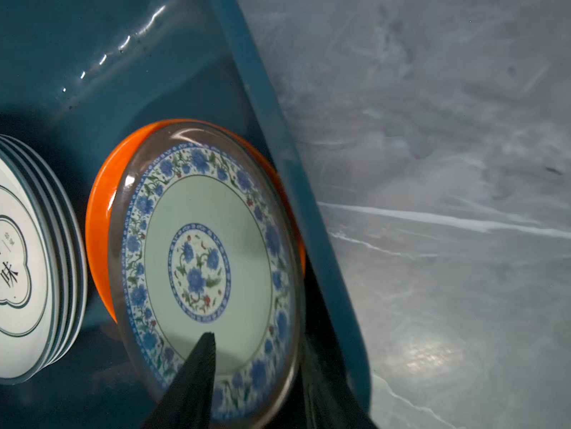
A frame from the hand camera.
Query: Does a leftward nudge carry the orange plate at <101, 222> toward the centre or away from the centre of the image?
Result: away from the centre
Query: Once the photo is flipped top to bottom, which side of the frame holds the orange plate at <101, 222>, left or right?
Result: left
